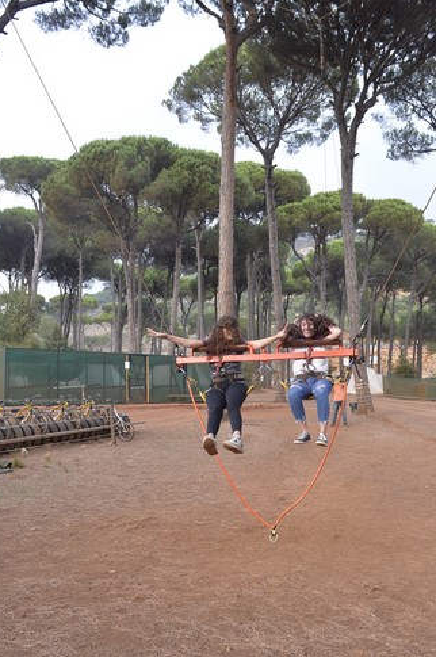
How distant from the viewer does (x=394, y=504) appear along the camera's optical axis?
675 centimetres

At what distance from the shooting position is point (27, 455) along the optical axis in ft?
31.7

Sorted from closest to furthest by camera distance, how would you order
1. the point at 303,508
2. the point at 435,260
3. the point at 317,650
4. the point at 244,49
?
the point at 317,650 < the point at 303,508 < the point at 244,49 < the point at 435,260

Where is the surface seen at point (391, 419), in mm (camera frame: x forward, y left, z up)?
(15245, -4495, -2348)

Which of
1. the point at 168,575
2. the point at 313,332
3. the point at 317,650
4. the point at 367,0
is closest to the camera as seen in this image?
the point at 317,650

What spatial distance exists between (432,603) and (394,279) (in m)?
36.2

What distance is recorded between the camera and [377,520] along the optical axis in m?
5.96

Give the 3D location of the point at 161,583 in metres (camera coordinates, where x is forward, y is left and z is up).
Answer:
(3.93, 0.38, -1.71)

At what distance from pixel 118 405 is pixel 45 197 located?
1223 centimetres

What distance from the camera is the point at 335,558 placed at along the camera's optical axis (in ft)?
15.2

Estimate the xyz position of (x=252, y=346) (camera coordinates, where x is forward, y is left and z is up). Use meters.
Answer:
(5.42, -0.32, -0.16)

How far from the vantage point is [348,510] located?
21.1 feet

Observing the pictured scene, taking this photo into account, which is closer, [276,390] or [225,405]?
[225,405]

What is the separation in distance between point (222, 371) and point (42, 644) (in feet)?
10.1

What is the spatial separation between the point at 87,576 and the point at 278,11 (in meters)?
15.1

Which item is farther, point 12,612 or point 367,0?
point 367,0

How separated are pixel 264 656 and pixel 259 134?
822 inches

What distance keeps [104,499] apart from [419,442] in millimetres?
7283

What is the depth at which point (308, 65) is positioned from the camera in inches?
653

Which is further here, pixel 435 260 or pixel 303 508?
pixel 435 260

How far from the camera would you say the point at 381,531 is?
553 cm

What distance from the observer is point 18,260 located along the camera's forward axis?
1483 inches

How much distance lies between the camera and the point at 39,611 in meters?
3.34
